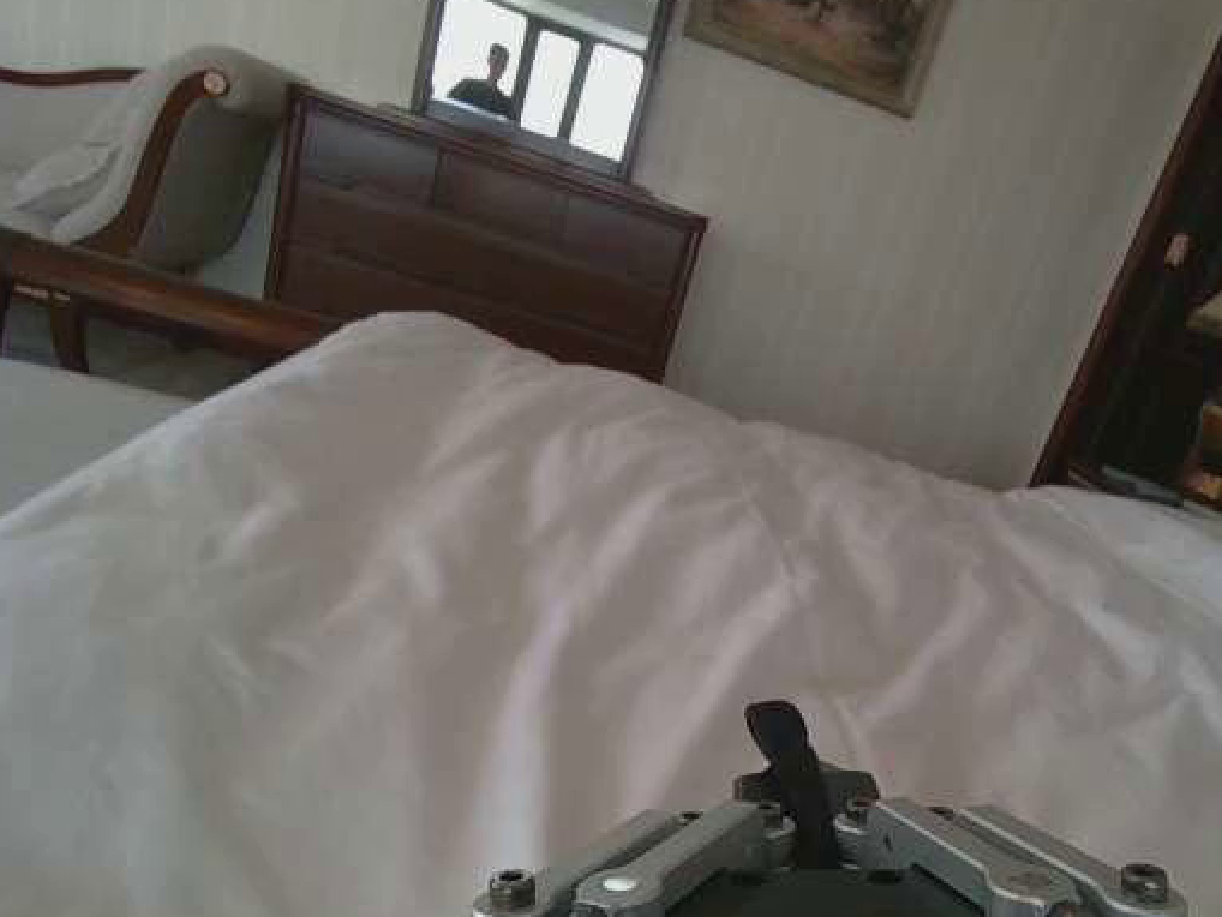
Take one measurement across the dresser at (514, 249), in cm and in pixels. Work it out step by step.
Physical size ~ 113.7 cm
Edge pixels: (280, 194), (684, 289)
Size in the image = sqrt((684 - 280)**2 + (289 - 194)**2) = 415 px
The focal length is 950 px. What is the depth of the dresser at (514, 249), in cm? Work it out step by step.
Depth = focal length * physical size / size in the image = 950 * 113.7 / 415 = 260.3 cm
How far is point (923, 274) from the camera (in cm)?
342.3
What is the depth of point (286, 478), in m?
0.64
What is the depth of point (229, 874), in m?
0.33
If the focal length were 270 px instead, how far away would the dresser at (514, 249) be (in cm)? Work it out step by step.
Depth = focal length * physical size / size in the image = 270 * 113.7 / 415 = 74.0 cm
